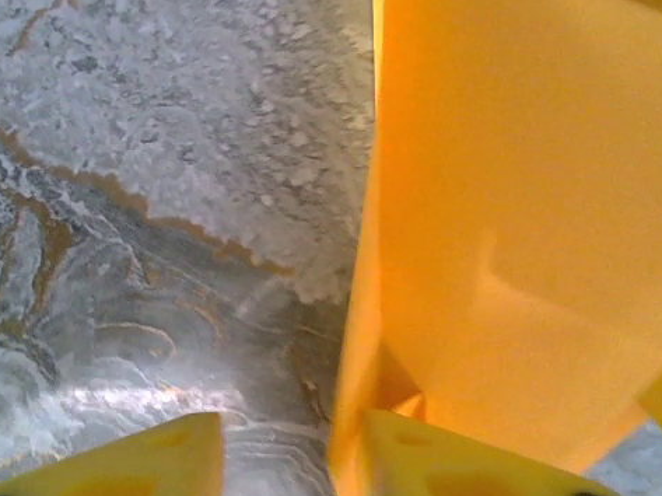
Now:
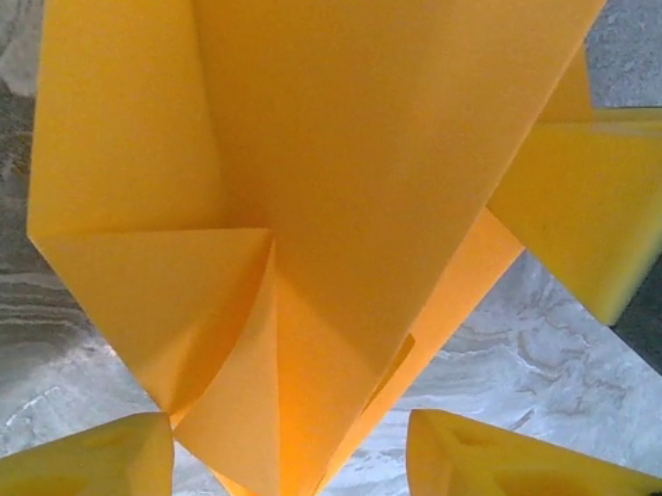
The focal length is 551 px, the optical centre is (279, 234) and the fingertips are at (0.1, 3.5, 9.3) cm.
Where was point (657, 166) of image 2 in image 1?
out of view
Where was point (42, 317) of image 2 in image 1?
[277, 452]
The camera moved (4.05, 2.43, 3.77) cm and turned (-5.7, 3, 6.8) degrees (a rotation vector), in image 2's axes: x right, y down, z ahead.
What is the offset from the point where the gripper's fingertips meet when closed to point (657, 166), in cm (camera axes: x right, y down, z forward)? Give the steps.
Same point in image 1: out of view, so can't triangulate
Depth by eye ≈ 8.6 cm
Right of the camera = (x - centre x) × depth / focal length = (657 - 279) × 8.6 / 551 = 5.9 cm
Down from the camera = (y - centre y) × depth / focal length = (166 - 234) × 8.6 / 551 = -1.1 cm
Offset = (right, down, depth) - fingertips = (5.9, -1.1, 8.6) - (0.1, 3.5, 9.3) = (5.8, -4.6, -0.7) cm
Is that point where the fingertips would close? no
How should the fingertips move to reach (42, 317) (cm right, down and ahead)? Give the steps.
Same point in image 1: (277, 452)
Lens distortion: small
Corrected for the turn = (277, 452) rotated by (5.7, -3, -6.8) degrees = (271, 391)
Shift in x = 271 - 42 = 229 px
Pixels from centre = 271 - 279 = -8 px
Depth = (focal length × move right - pixels from centre × move ahead) / shift = (551 × 4.05 - (-8) × 3.77) / 229 = (2231.55 - (-30.16)) / 229 = 2261.71 / 229 = 9.9 cm
Right of the camera = (x - centre x) × depth / focal length = (42 - 279) × 9.9 / 551 = -4.3 cm
Down from the camera = (y - centre y) × depth / focal length = (317 - 234) × 9.9 / 551 = 1.5 cm
Offset = (right, down, depth) - fingertips = (-4.3, 1.5, 9.9) - (0.1, 3.5, 9.3) = (-4.4, -2.0, 0.6) cm
Is that point where the fingertips would close? maybe
